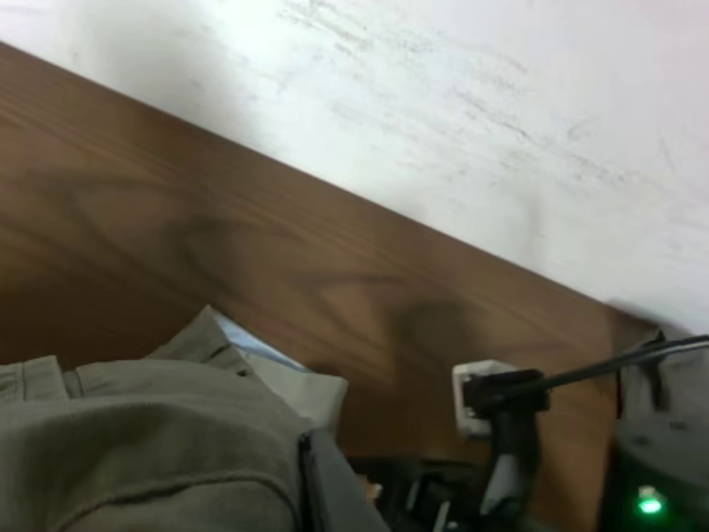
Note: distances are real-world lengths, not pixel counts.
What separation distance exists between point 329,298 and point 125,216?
0.560 ft

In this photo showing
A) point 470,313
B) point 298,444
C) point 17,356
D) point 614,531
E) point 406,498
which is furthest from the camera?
point 470,313

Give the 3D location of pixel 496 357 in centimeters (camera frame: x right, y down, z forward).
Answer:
(12.8, 8.4, 50.4)

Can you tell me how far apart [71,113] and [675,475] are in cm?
41.3

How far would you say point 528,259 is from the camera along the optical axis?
0.547 meters

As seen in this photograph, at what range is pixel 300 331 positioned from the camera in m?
0.409

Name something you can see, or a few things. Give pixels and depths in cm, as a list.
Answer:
- wall (501, 105): 38.0 cm

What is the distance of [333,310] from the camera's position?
43.2cm

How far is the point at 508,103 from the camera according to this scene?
0.378 m

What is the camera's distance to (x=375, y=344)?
0.440 meters

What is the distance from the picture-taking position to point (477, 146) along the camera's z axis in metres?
0.418

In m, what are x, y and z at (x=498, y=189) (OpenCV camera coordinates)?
(0.118, -0.064, 0.458)

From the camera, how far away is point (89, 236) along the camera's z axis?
1.147 feet

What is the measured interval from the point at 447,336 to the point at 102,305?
290mm

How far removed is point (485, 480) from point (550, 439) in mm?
246

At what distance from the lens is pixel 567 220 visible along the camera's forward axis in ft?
1.587

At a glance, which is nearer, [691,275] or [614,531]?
[614,531]

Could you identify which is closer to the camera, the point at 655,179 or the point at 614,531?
the point at 614,531
